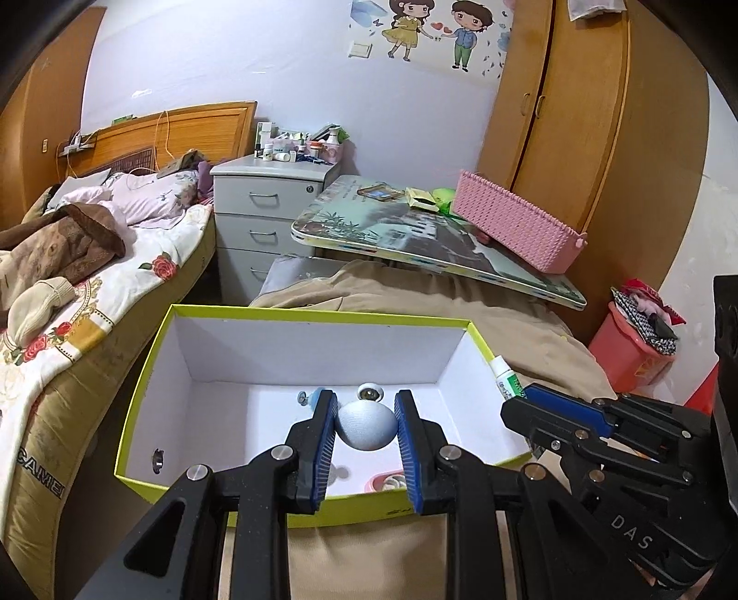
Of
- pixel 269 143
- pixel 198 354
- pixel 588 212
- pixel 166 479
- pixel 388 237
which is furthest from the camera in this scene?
pixel 269 143

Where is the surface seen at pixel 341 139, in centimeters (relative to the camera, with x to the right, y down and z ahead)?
(-11.1, -81.6, 106.0)

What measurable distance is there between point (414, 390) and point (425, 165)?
1226 millimetres

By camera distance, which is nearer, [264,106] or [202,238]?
[202,238]

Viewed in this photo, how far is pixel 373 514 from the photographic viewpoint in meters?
0.164

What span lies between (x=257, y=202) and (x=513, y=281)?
801 mm

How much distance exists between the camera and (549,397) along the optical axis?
129 mm

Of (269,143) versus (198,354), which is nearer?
(198,354)

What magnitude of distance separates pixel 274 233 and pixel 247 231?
0.338 ft

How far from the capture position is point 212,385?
24.7cm

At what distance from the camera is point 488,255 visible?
0.500 metres

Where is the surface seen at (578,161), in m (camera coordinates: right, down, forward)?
(0.559, -0.429, 0.494)

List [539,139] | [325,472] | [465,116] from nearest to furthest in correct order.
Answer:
1. [325,472]
2. [539,139]
3. [465,116]

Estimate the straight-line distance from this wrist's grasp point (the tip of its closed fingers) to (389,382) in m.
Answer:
0.171

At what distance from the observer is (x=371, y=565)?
0.519 feet

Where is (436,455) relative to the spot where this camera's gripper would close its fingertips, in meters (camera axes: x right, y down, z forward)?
(0.022, 0.005, -0.053)

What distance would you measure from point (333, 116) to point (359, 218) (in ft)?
2.980

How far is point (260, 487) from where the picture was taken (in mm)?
63

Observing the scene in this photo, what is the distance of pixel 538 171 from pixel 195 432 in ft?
3.395

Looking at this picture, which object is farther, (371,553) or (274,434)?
(274,434)

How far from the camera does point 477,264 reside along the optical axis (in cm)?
44.6

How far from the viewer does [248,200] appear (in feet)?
2.705

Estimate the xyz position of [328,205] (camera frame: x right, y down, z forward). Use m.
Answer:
(-0.079, -0.245, 0.547)

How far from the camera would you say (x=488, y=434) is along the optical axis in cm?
22.5

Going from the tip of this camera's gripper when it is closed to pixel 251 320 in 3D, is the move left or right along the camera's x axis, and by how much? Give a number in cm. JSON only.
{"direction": "left", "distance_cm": 9.1}

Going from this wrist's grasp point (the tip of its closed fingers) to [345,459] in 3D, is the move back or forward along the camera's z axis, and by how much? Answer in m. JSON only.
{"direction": "forward", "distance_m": 0.097}

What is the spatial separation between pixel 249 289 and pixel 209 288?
20.4cm
